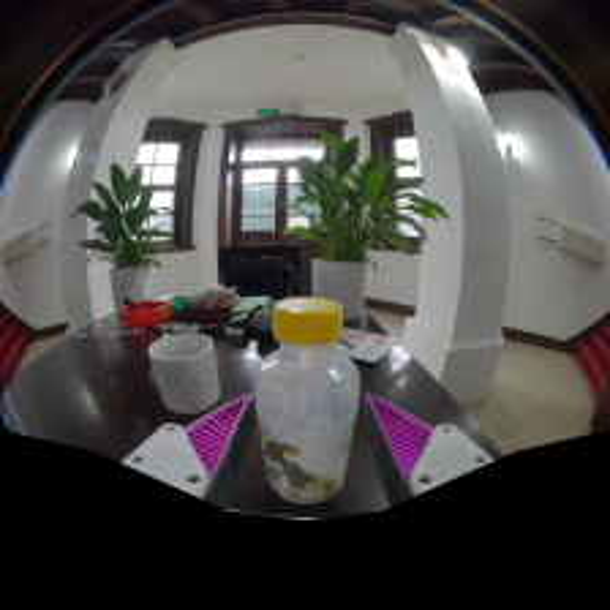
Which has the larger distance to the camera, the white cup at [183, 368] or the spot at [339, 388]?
The white cup at [183, 368]
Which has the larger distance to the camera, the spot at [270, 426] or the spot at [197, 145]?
The spot at [197, 145]
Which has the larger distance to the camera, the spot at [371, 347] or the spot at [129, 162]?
The spot at [129, 162]
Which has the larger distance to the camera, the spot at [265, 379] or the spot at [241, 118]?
The spot at [241, 118]
